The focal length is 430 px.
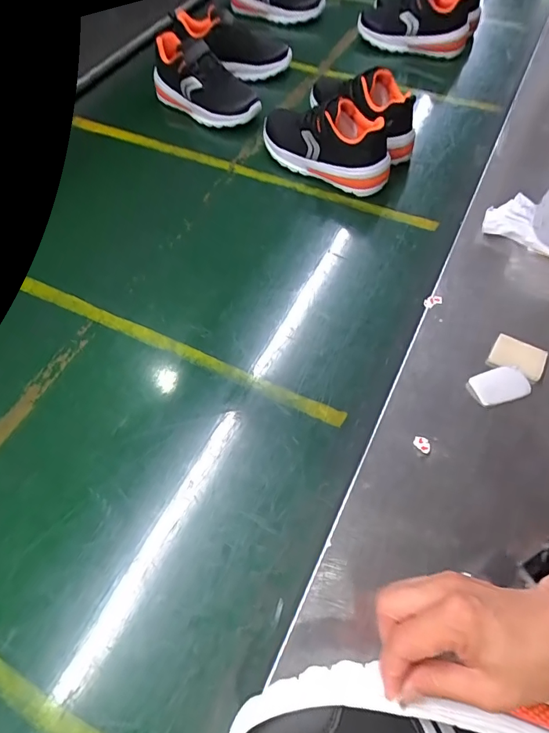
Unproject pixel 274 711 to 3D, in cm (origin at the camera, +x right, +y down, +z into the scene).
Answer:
(0.0, 21.5, 26.9)

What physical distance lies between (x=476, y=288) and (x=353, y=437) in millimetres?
249

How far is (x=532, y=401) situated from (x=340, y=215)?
385mm

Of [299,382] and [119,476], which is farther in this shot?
[299,382]

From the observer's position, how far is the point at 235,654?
370 mm

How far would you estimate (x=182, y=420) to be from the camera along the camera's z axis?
1.590ft

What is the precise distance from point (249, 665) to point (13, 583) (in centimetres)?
23.1

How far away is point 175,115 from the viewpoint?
80.5 centimetres

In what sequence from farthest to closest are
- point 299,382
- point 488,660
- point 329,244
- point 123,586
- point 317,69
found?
point 317,69, point 329,244, point 299,382, point 123,586, point 488,660

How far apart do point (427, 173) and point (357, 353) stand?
361mm

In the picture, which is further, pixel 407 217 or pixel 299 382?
pixel 407 217

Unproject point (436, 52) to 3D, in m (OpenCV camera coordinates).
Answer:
(0.316, -0.610, 0.839)

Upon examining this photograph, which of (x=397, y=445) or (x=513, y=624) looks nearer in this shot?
(x=513, y=624)

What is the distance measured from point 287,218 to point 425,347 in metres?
0.303

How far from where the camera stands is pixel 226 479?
451 millimetres

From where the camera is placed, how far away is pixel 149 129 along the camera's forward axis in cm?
88.1

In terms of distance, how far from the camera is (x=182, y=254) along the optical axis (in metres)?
0.611

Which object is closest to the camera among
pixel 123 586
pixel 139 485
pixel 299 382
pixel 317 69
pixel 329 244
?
pixel 123 586

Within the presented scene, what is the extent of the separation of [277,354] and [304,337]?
4.1 cm

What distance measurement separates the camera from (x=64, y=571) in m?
0.407

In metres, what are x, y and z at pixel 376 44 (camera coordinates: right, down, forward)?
(0.206, -0.648, 0.868)

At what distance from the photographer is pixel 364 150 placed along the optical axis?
2.030ft

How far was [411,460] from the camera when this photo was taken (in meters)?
0.427
